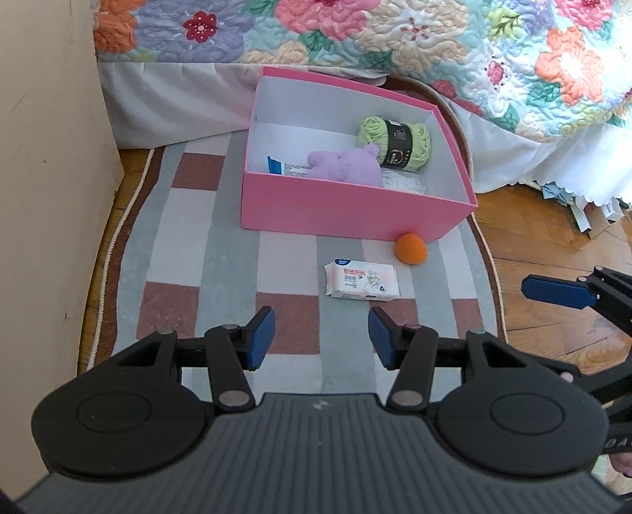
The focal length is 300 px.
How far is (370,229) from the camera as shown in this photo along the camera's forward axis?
372 mm

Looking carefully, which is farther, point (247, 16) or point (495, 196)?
point (495, 196)

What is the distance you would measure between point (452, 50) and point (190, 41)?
1.175 feet

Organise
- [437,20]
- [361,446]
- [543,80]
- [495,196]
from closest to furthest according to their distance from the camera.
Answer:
[361,446] < [437,20] < [543,80] < [495,196]

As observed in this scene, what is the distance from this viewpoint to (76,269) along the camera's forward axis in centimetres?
23.4

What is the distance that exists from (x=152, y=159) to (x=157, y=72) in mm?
129

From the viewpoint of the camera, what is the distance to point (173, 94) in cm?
33.5

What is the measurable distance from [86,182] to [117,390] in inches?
11.72

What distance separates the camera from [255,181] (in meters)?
0.27

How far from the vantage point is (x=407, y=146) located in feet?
1.37

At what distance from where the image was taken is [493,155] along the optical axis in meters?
0.46

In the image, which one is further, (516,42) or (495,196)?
(495,196)

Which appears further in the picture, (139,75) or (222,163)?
(222,163)

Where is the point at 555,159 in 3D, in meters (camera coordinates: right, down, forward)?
(0.571, -0.202, 0.517)

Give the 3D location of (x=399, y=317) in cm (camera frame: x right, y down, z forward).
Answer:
(10.2, 9.2, 35.2)

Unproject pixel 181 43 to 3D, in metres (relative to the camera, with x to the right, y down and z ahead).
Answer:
(-0.176, -0.257, 0.284)

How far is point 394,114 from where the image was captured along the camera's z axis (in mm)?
432

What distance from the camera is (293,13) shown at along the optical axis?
13.20 inches

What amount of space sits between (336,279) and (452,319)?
0.18 metres

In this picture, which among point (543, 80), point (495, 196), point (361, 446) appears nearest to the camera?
point (361, 446)

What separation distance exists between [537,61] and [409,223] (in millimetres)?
359

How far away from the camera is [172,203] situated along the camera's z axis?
13.69 inches

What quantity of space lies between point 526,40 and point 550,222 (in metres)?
0.50
